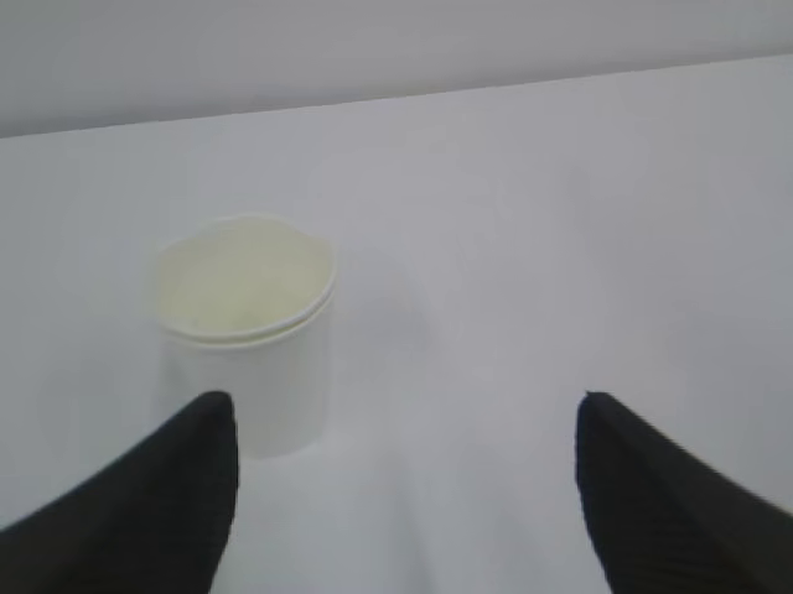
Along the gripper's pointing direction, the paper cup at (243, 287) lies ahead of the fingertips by 137 mm.
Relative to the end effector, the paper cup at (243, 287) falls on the left.
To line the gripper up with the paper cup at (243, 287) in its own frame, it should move 68 mm to the left and 24 mm down.
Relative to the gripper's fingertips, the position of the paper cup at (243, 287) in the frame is higher.
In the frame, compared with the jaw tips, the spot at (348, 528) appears lower.
